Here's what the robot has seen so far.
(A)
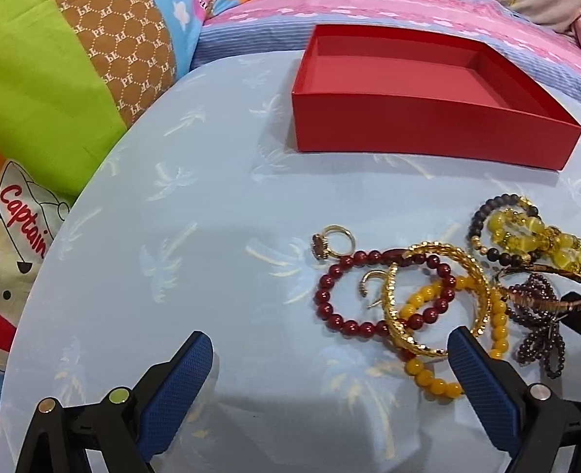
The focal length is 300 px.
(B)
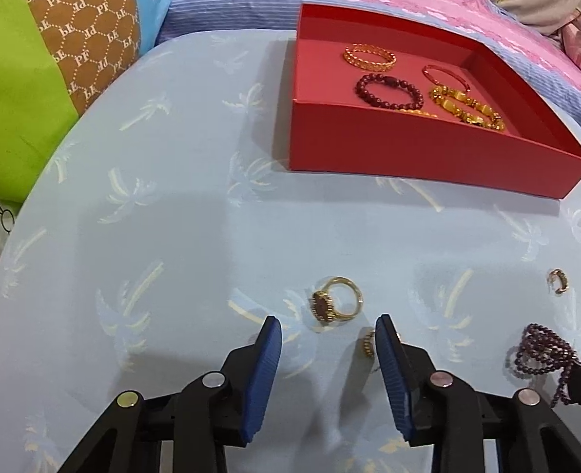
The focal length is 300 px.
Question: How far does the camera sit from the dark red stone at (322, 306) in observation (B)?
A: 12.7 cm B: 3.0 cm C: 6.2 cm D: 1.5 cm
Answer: A: 12.7 cm

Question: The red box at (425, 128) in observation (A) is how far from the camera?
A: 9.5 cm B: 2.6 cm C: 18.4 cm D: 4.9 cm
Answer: C: 18.4 cm

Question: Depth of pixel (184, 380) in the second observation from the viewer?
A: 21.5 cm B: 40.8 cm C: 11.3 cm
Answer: C: 11.3 cm

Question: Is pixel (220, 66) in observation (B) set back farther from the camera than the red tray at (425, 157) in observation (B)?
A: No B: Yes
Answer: B: Yes

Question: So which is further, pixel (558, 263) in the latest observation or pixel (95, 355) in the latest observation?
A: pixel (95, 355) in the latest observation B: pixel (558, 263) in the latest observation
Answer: B: pixel (558, 263) in the latest observation

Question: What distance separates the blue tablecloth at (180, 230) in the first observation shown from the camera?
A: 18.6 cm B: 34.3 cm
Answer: A: 18.6 cm

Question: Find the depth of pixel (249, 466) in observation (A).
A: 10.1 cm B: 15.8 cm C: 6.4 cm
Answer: A: 10.1 cm

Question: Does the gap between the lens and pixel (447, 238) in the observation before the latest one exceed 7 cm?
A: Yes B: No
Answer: A: Yes

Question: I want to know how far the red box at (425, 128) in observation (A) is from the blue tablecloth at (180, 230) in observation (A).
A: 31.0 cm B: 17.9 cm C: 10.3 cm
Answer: B: 17.9 cm

